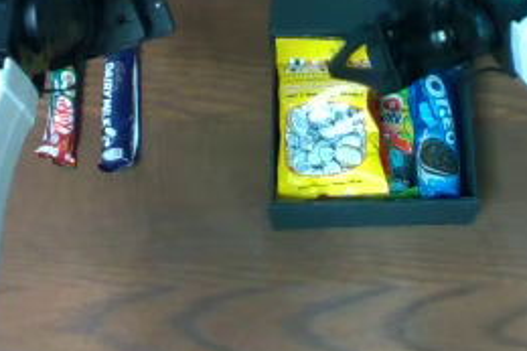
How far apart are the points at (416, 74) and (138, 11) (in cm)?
24.6
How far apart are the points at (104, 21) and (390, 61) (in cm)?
23.9
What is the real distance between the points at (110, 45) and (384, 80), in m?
0.237
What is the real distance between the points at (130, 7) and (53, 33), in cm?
15.0
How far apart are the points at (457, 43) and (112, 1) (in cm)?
28.2
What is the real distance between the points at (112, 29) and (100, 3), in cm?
2.0
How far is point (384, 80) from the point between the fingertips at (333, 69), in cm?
9.6
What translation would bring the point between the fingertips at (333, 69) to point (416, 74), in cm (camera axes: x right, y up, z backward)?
7.5, -1.1, 7.0
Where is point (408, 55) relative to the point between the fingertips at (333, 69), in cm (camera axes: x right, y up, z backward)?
6.8, 0.3, 7.9
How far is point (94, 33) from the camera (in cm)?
63.3
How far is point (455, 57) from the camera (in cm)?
77.8
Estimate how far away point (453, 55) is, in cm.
77.6
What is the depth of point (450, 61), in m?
0.785
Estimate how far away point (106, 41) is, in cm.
64.8
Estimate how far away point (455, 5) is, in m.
0.766
